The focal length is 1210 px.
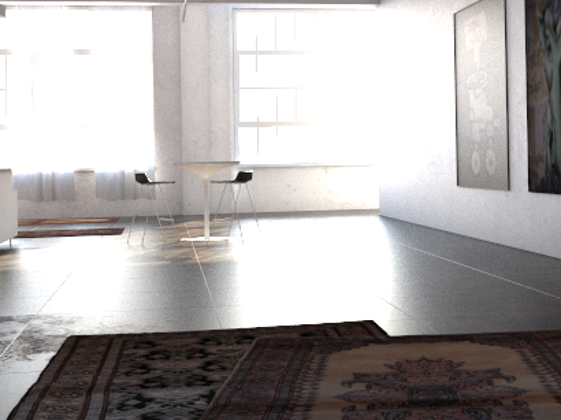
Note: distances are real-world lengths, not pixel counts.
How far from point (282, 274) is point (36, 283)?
194 cm

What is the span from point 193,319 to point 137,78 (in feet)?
49.5

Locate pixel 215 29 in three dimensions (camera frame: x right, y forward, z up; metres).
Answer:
(-1.17, 22.18, 3.28)

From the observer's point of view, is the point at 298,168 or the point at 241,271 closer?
the point at 241,271

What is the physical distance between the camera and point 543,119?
11.1 metres

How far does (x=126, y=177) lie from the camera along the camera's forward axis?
2192 cm

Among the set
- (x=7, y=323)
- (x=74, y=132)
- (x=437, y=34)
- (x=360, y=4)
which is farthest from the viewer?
(x=74, y=132)

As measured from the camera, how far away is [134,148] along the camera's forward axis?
2211cm

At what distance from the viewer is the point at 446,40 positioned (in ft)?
49.2

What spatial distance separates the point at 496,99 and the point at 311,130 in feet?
33.1

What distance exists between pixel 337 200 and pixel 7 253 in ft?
32.7

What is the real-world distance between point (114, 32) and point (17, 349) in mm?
16118

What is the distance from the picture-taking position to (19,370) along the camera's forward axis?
230 inches

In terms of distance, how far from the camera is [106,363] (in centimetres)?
581

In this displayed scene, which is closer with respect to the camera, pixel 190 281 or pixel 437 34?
pixel 190 281

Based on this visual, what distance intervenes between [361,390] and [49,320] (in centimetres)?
328

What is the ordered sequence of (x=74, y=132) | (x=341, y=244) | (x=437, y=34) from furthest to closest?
1. (x=74, y=132)
2. (x=437, y=34)
3. (x=341, y=244)

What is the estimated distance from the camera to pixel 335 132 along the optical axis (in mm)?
22742

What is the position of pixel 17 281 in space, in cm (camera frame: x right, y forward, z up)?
(-212, 1032, -57)

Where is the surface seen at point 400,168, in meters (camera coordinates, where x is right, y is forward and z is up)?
(1.81, 18.31, 0.62)

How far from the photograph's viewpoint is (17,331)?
283 inches

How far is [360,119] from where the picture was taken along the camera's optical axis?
74.7 ft

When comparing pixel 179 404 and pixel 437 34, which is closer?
pixel 179 404
